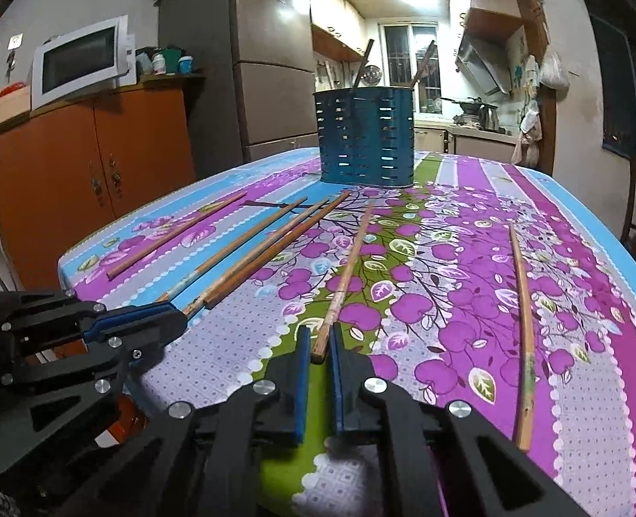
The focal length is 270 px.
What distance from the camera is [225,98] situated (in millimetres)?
908

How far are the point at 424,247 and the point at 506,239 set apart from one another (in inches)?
3.53

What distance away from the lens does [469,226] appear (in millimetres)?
234

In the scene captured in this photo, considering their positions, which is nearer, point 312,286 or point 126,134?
point 312,286

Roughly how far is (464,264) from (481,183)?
0.289 m

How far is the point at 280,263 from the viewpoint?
8.02 inches

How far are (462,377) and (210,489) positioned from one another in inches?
4.27

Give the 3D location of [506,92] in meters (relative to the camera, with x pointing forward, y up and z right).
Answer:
(1.481, 1.362, 1.506)

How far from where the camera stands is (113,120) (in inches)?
25.09

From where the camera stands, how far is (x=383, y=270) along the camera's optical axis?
184mm

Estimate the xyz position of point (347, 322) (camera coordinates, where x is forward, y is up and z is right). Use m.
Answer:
(0.143, -0.034, 0.016)

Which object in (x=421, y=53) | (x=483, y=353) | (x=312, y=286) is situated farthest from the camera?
(x=421, y=53)

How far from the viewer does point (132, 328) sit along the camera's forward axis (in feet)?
0.365

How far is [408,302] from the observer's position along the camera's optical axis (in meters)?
0.151

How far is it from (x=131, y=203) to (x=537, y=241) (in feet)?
3.529

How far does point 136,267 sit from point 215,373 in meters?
0.176

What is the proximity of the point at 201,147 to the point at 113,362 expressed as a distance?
3.991ft

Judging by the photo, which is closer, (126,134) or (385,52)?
(126,134)

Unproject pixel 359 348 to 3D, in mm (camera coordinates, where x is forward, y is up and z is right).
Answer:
(126, -43, 20)

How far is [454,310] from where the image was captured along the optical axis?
14.0 centimetres

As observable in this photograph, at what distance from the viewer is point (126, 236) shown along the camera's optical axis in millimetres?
312

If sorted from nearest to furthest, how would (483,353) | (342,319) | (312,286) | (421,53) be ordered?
(483,353) < (342,319) < (312,286) < (421,53)

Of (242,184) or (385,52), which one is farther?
(385,52)
